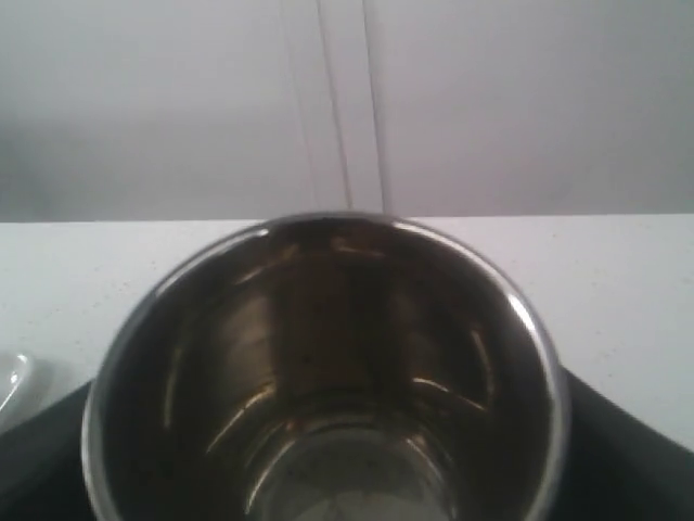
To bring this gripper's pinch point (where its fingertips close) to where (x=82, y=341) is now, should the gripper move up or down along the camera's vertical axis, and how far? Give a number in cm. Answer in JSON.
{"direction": "down", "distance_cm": 4.2}

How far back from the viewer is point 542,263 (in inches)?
15.26

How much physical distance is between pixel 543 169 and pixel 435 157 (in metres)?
0.103

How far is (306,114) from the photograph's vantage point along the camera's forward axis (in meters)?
0.512

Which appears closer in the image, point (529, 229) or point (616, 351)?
point (616, 351)

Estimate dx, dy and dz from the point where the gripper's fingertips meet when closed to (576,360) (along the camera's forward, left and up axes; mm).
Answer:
(199, -137, -41)

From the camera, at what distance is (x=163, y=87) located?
525mm

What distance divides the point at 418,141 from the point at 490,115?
7.1 cm

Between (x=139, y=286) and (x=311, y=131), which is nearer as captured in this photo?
(x=139, y=286)

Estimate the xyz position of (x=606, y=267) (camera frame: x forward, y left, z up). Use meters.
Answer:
(0.376, -0.182, -0.020)

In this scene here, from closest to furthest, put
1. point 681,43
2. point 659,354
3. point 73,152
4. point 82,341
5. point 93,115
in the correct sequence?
point 659,354 < point 82,341 < point 681,43 < point 93,115 < point 73,152

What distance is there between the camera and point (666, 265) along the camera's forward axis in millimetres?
370

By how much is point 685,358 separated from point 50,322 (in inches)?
16.93

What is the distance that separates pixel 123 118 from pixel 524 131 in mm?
402

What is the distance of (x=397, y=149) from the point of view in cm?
52.4

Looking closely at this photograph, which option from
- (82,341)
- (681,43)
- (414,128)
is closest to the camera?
(82,341)

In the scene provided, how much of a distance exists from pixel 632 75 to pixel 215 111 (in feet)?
1.231

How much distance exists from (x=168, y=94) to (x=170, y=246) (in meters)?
0.163

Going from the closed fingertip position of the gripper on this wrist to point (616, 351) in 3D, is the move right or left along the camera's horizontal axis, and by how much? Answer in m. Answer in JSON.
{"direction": "right", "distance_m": 0.161}

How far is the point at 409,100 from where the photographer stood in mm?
488

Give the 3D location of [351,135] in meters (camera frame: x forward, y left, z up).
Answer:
(0.517, -0.006, 0.100)

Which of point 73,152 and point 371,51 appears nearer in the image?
point 371,51

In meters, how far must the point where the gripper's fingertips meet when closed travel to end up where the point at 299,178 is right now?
0.459

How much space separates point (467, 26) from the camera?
0.435 m

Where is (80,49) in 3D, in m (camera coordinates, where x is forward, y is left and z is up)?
(0.515, 0.253, 0.180)

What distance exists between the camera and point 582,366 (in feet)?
1.034

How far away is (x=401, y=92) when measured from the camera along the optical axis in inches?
19.05
